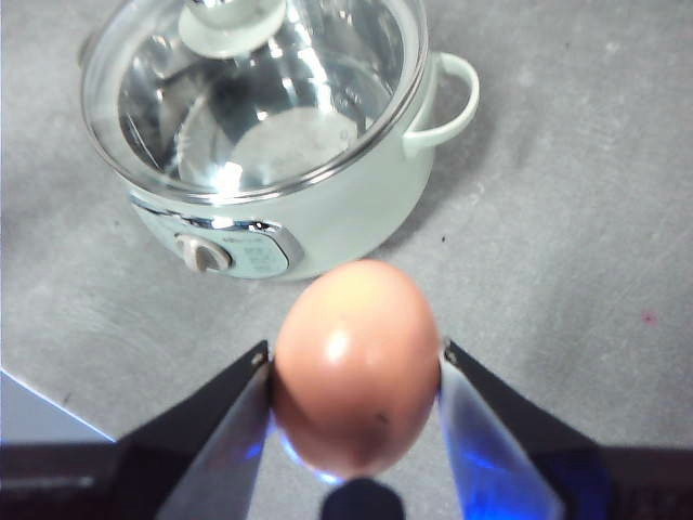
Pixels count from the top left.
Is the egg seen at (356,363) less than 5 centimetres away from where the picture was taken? no
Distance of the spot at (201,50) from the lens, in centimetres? Maybe 29.9 centimetres.
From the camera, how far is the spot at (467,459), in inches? About 4.1 inches.
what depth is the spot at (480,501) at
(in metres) 0.099 metres from the camera.
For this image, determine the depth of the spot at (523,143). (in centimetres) Close to 44.1 centimetres.
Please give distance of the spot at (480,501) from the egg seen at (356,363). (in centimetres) The distance is about 3.7 centimetres.
